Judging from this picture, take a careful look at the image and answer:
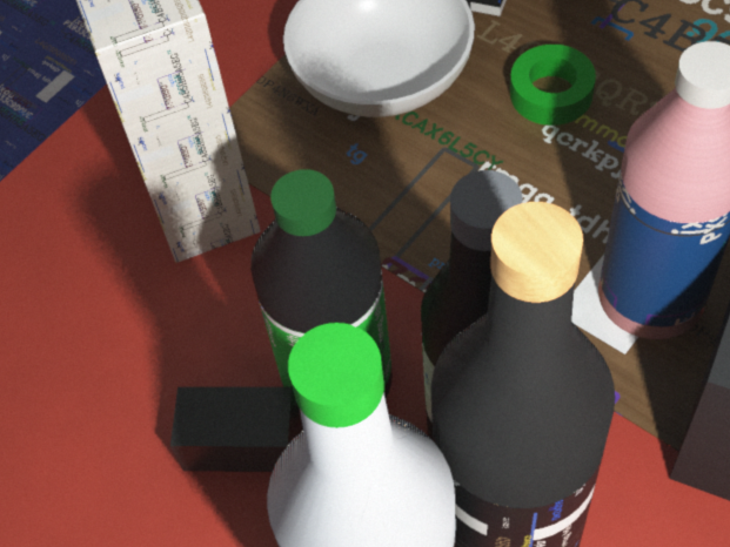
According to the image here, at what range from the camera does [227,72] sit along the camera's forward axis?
851 mm

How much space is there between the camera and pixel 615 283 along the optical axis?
68.6 cm

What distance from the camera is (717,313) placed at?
716mm

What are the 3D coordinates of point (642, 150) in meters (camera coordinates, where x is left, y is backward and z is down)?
(-0.139, -0.594, -0.062)

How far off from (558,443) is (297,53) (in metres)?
0.437

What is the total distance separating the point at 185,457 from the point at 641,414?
0.264 m

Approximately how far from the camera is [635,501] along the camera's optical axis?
2.157 ft

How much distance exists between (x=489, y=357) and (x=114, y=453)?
1.062 ft

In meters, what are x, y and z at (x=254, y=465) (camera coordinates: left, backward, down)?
(0.064, -0.673, 0.111)

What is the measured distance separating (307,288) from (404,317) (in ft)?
0.541

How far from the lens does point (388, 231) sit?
76.4 centimetres

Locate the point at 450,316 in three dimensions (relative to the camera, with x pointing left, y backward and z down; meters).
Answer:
(-0.040, -0.544, 0.020)

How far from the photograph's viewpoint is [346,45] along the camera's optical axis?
848 millimetres

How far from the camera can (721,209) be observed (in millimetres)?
601

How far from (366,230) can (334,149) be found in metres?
0.214

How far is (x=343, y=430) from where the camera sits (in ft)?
1.264

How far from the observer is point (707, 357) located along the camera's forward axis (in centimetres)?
70.1
